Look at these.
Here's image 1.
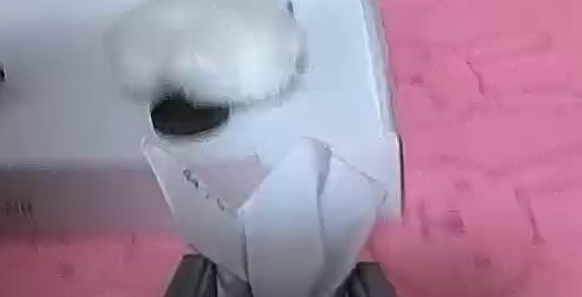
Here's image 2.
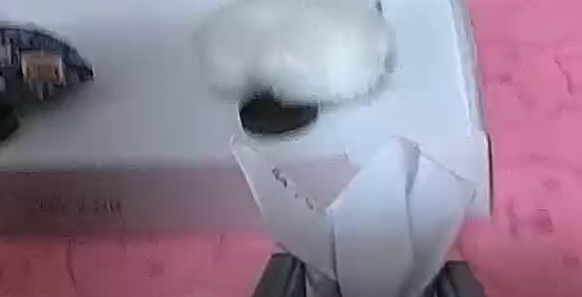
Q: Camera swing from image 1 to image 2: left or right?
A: left
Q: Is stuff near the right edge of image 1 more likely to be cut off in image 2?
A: yes
